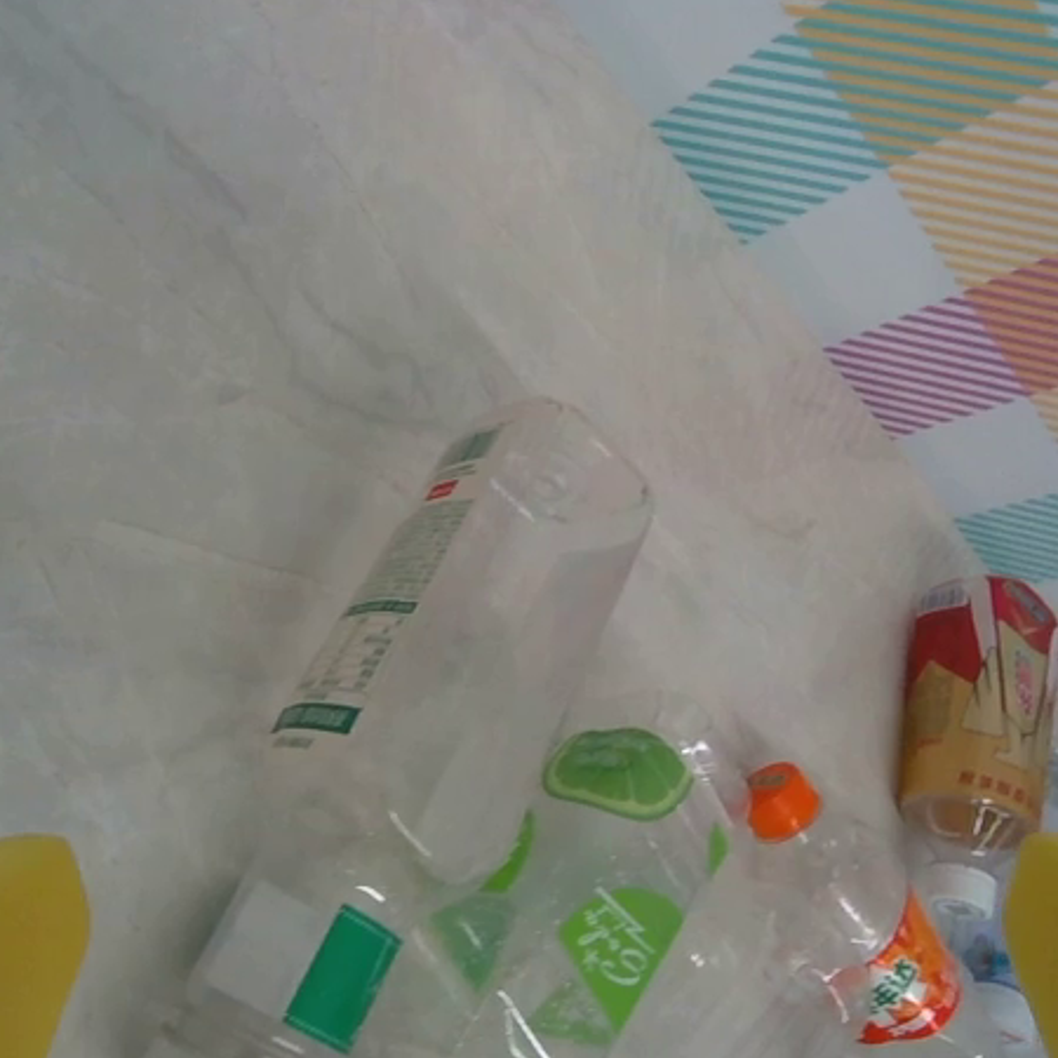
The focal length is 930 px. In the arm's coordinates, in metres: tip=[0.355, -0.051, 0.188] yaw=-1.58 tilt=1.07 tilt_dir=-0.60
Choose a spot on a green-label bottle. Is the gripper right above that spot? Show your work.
Green-label bottle: at (610, 871)
Spot straight below the gripper: (4, 885)
Error right in the picture ~ 0.135 m
Error up in the picture ~ 0.003 m
Picture right, in the arm's axes = (cos(yaw), sin(yaw)) = (cos(-1.58), sin(-1.58)) = (-0.009, -1.000)
Picture up, in the arm's axes = (-sin(yaw), cos(yaw)) = (1.000, -0.009)
Move = error right * picture right + error up * picture up = 0.135 * (-0.009, -1.000) + 0.003 * (1.000, -0.009) = (0.002, -0.135) m
Goal = tip + move = (0.355, -0.051) + (0.002, -0.135) = (0.357, -0.186) m
Distance to move = sqrt(0.002**2 + (-0.135)**2) = 0.135 m
Lined up (within 0.02 m)? 0.135 >= 0.02, so no
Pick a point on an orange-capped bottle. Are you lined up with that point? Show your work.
Orange-capped bottle: at (833, 911)
Spot straight below the gripper: (4, 885)
Error right in the picture ~ 0.288 m
Error up in the picture ~ -0.010 m
Picture right, in the arm's axes = (cos(yaw), sin(yaw)) = (cos(-1.58), sin(-1.58)) = (-0.009, -1.000)
Picture up, in the arm's axes = (-sin(yaw), cos(yaw)) = (1.000, -0.009)
Move = error right * picture right + error up * picture up = 0.288 * (-0.009, -1.000) + (-0.010) * (1.000, -0.009) = (-0.013, -0.288) m
Goal = tip + move = (0.355, -0.051) + (-0.013, -0.288) = (0.342, -0.339) m
Distance to move = sqrt((-0.013)**2 + (-0.288)**2) = 0.288 m
Lined up (within 0.02 m)? 0.288 >= 0.02, so no
